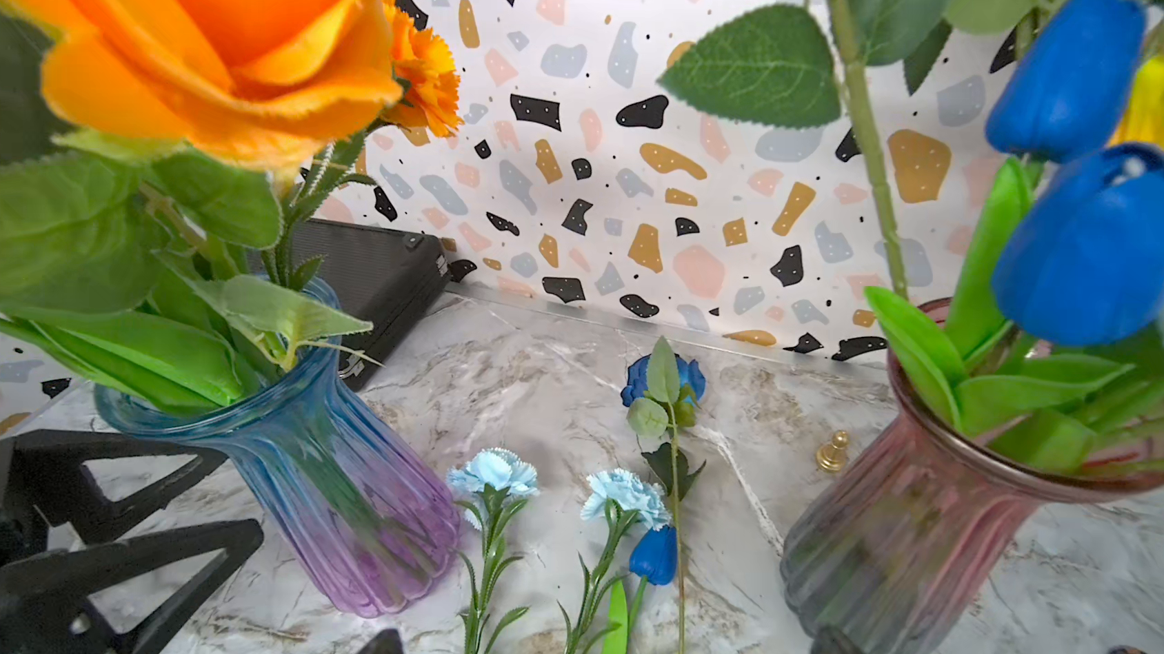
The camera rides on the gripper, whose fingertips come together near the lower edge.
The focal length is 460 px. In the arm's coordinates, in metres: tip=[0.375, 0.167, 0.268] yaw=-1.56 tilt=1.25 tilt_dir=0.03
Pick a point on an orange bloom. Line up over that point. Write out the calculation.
Orange bloom: at (207, 85)
Going straight down, the gripper lands: below the image
Error right in the image ≈ -0.065 m
Error up in the image ≈ 0.057 m
Image right, in the arm's axes = (cos(yaw), sin(yaw)) = (cos(-1.56), sin(-1.56)) = (0.011, -1.000)
Image up, in the arm's axes = (-sin(yaw), cos(yaw)) = (1.000, 0.011)
Move = error right × image right + error up × image up = -0.065 × (0.011, -1.000) + 0.057 × (1.000, 0.011) = (0.056, 0.066) m
Target = tip + move = (0.375, 0.167) + (0.056, 0.066) = (0.431, 0.233) m
Distance to move = √(0.056² + 0.066²) = 0.087 m
Lined up before moving (within 0.02 m)? 0.087 ≥ 0.02, so no
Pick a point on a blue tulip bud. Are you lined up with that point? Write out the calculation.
Blue tulip bud: at (1094, 254)
Going straight down, the gripper lands: below the image
Error right in the image ≈ 0.109 m
Error up in the image ≈ 0.062 m
Image right, in the arm's axes = (cos(yaw), sin(yaw)) = (cos(-1.56), sin(-1.56)) = (0.011, -1.000)
Image up, in the arm's axes = (-sin(yaw), cos(yaw)) = (1.000, 0.011)
Move = error right × image right + error up × image up = 0.109 × (0.011, -1.000) + 0.062 × (1.000, 0.011) = (0.063, -0.108) m
Target = tip + move = (0.375, 0.167) + (0.063, -0.108) = (0.438, 0.059) m
Distance to move = √(0.063² + (-0.108)²) = 0.125 m
Lined up (within 0.02 m)? 0.125 ≥ 0.02, so no
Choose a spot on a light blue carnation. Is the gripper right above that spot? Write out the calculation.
Light blue carnation: at (620, 486)
Going straight down, the gripper lands: below the image
Error right in the image ≈ -0.003 m
Error up in the image ≈ 0.163 m
Image right, in the arm's axes = (cos(yaw), sin(yaw)) = (cos(-1.56), sin(-1.56)) = (0.011, -1.000)
Image up, in the arm's axes = (-sin(yaw), cos(yaw)) = (1.000, 0.011)
Move = error right × image right + error up × image up = -0.003 × (0.011, -1.000) + 0.163 × (1.000, 0.011) = (0.163, 0.005) m
Target = tip + move = (0.375, 0.167) + (0.163, 0.005) = (0.538, 0.172) m
Distance to move = √(0.163² + 0.005²) = 0.163 m
Lined up (within 0.02 m)? 0.163 ≥ 0.02, so no
